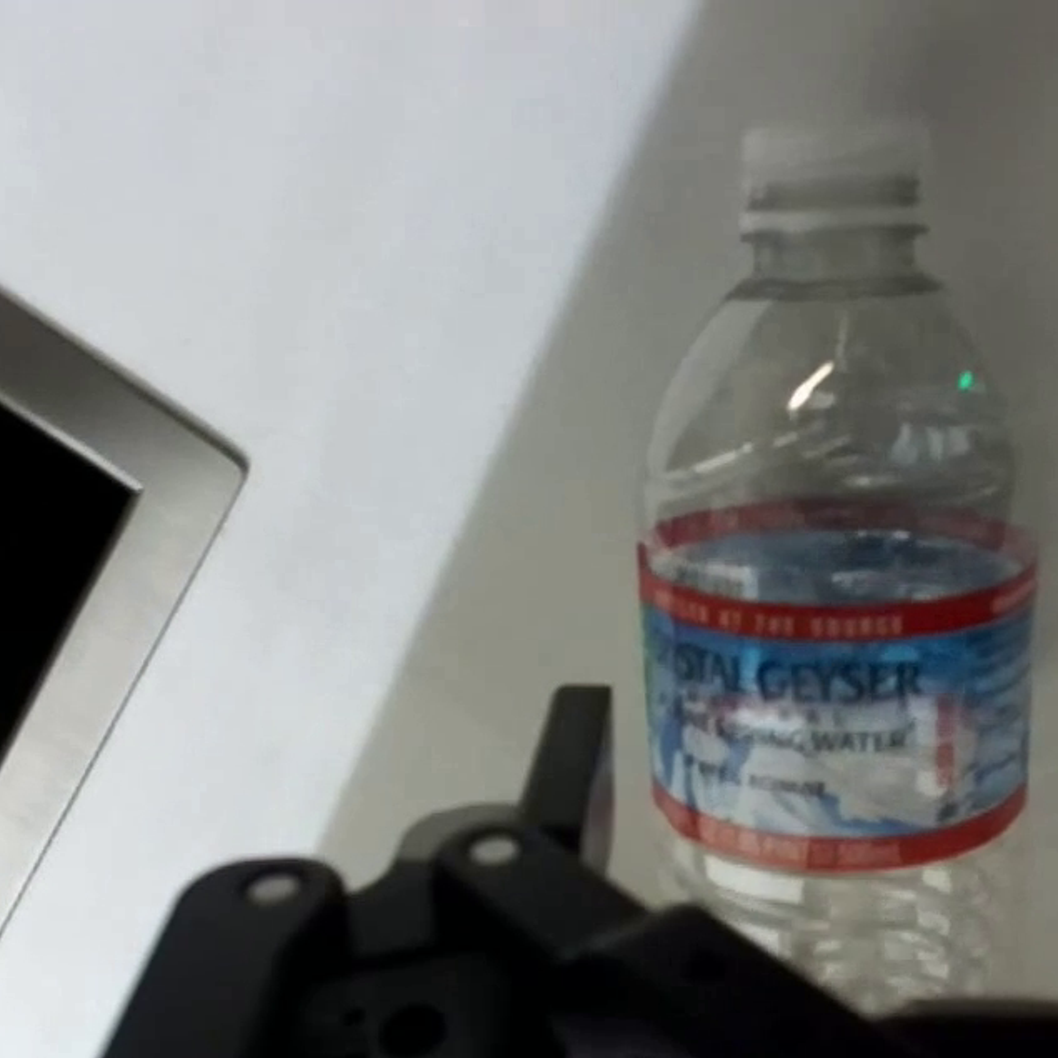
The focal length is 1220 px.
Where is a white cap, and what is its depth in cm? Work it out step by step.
Pixel: (827, 172)
Endpoints: (743, 179), (919, 171)
Span in pixels = sqrt((919 - 743)**2 + (179 - 171)**2) = 176 px
True span ~ 2.5 cm
Distance = focal length * true span / span in pixels = 1220 * 2.5 / 176 = 17.3 cm
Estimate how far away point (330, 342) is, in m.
0.23
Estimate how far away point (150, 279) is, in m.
0.23
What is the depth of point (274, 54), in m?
0.22
